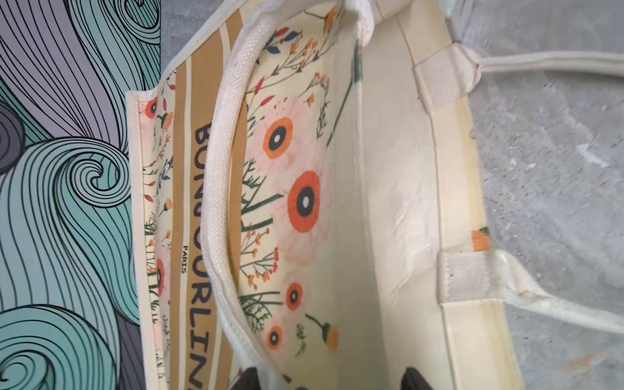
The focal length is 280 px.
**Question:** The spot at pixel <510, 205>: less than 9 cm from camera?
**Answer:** No

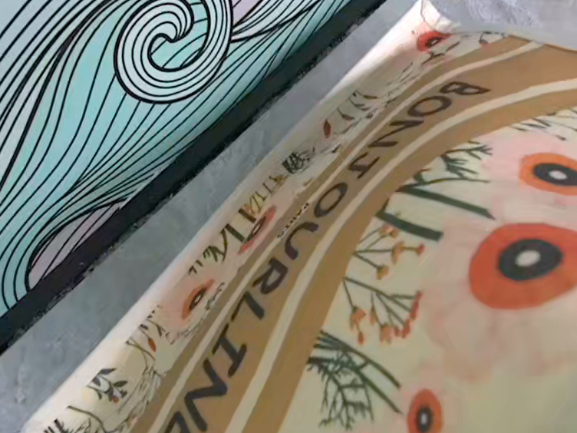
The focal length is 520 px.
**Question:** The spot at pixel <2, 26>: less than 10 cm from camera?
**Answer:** No

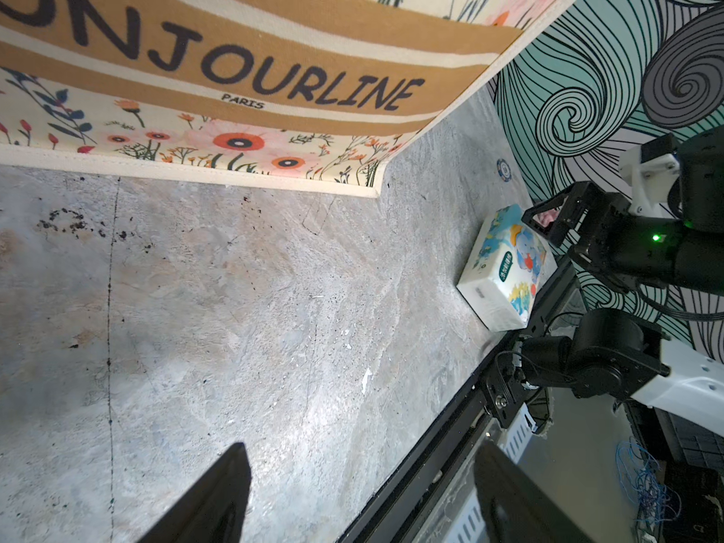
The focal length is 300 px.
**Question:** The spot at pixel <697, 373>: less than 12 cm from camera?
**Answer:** No

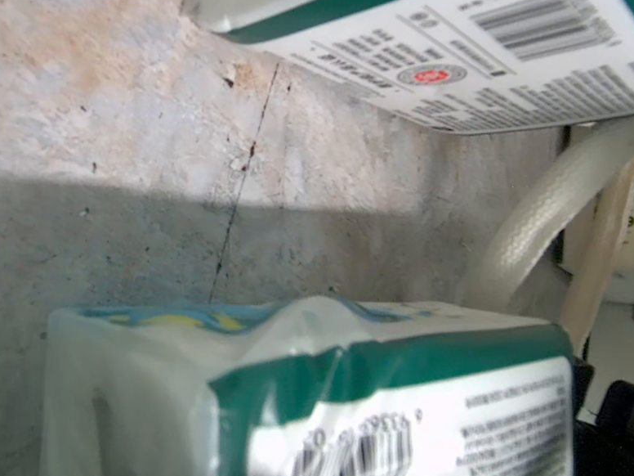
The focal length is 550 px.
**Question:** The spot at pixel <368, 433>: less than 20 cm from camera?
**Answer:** Yes

